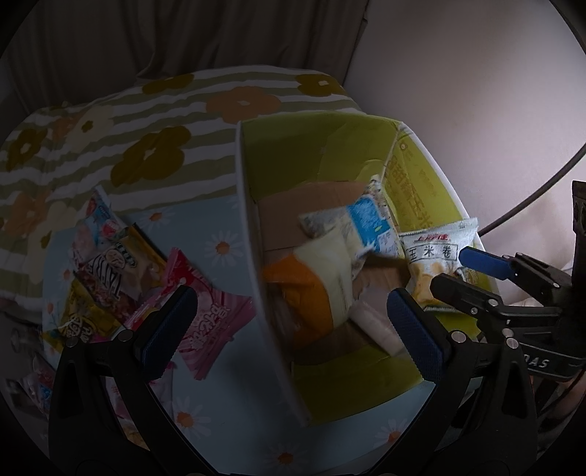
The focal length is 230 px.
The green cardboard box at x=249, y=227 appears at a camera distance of 0.181 meters.
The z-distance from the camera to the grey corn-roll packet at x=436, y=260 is 0.213 meters.
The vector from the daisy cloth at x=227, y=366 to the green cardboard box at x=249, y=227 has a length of 0.174 meters.
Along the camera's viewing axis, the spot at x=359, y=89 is 1.060 meters out.
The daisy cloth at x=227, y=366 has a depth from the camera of 0.218 meters.
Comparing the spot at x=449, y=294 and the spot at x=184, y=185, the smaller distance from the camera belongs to the spot at x=449, y=294.
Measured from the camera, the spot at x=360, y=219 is 0.250 meters away.
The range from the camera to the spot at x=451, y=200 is 0.238 meters.
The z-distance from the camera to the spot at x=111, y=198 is 0.475 meters.
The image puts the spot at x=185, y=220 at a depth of 0.307 meters.
